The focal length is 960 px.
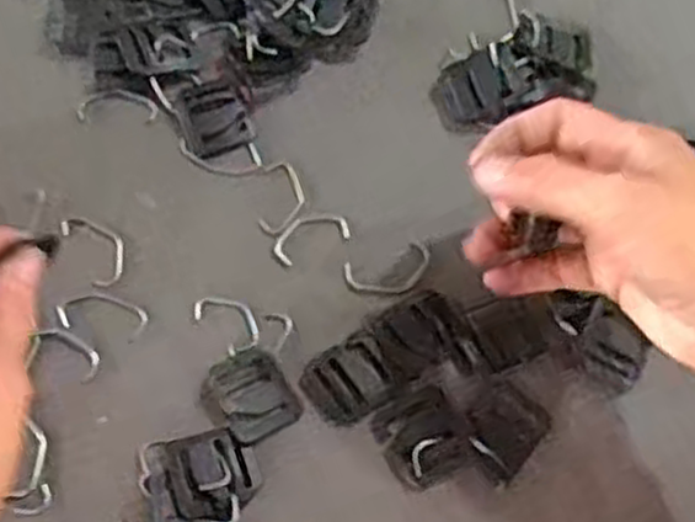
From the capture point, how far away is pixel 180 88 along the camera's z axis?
0.437 meters

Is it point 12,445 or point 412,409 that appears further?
point 412,409

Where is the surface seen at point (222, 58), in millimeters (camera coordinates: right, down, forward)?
(-58, -93, 442)

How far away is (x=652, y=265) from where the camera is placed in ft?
1.075

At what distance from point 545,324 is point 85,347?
7.56 inches

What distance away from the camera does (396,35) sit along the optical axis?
0.459m

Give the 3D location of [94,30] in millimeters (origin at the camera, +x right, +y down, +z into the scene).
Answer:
(-118, -108, 444)

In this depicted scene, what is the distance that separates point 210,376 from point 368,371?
6.5cm

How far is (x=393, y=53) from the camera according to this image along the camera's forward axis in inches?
17.87

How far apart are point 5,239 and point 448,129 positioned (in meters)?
0.206

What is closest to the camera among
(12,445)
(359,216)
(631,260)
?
(12,445)

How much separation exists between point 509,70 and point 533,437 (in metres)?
0.165

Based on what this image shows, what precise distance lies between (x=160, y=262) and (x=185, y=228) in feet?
0.063

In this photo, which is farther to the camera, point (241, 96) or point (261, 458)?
point (241, 96)

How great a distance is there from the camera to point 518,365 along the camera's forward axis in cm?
40.3

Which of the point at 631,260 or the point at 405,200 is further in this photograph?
the point at 405,200

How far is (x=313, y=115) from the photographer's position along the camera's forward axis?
17.29 inches

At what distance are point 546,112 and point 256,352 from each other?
147mm

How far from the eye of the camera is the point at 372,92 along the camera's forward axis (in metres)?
0.446

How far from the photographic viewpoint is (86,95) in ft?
1.423

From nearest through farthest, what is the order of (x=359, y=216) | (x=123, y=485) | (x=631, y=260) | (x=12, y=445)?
1. (x=12, y=445)
2. (x=631, y=260)
3. (x=123, y=485)
4. (x=359, y=216)

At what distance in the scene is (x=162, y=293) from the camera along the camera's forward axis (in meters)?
0.400

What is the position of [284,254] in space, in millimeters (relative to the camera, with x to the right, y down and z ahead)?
(-27, -3, 413)
